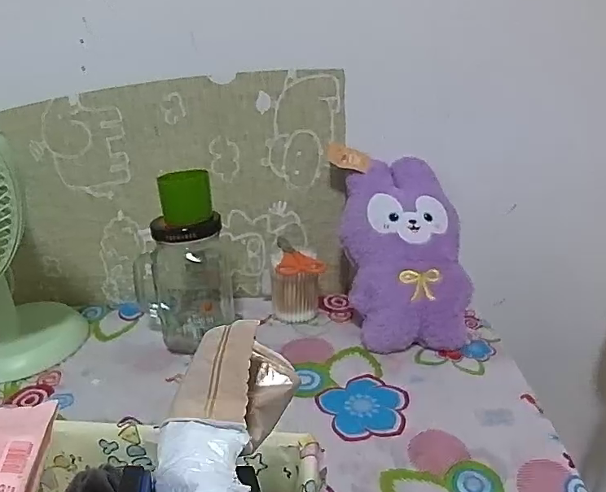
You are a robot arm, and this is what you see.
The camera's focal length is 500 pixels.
What depth would a depth sensor at the camera report for point 270,73? No need to be exact.
Depth: 56cm.
What depth would a depth sensor at the camera report for point 307,346? No need to be exact.
Depth: 53cm.
What depth would a depth sensor at the camera report for point 295,281? No need to be exact.
Depth: 56cm.
What depth would a depth sensor at the camera report for point 218,262? No need to be exact.
Depth: 50cm.
What depth would a depth sensor at the camera report for point 586,332? No need to be exact.
Depth: 70cm.
What depth would a depth sensor at the camera report for point 382,267? No need to be exact.
Depth: 52cm.
How much distance separates the camera from point 601,473? No need to be exact.
It's roughly 80cm from the lens.
What's the as-the-crow-flies distance from point 270,73 to point 218,262? No need to be exact.
It's about 24cm.
